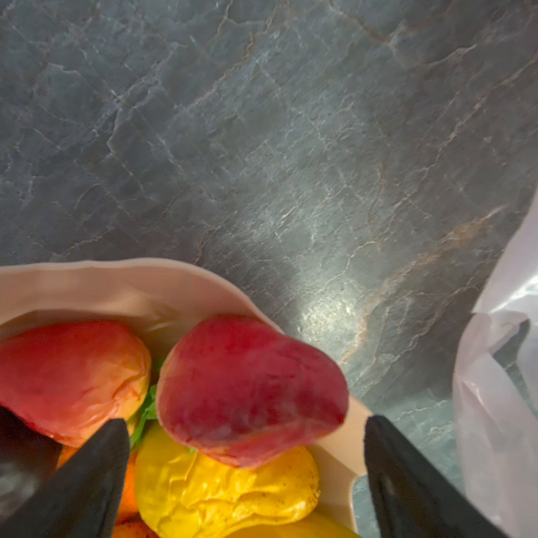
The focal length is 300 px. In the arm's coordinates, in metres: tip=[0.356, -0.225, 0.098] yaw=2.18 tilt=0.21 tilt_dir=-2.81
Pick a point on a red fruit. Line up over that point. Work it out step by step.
Red fruit: pixel (248, 391)
Spot straight below the gripper: (238, 439)
Offset right in the image: about 0.003 m
Offset up in the image: about 0.019 m
Image right, in the arm's axes = (cos(yaw), sin(yaw)) = (cos(2.18), sin(2.18)) = (-0.572, 0.820)
Image up, in the arm's axes = (-sin(yaw), cos(yaw)) = (-0.820, -0.572)
Move = offset right * image right + offset up * image up = 0.003 * (-0.572, 0.820) + 0.019 * (-0.820, -0.572) = (-0.017, -0.008) m
New position = tip + move = (0.356, -0.225) + (-0.017, -0.008) = (0.339, -0.233) m
Length of the move = sqrt((-0.017)^2 + (-0.008)^2) = 0.019 m
Already lined up (within 0.02 m)? 0.019 < 0.02, so yes
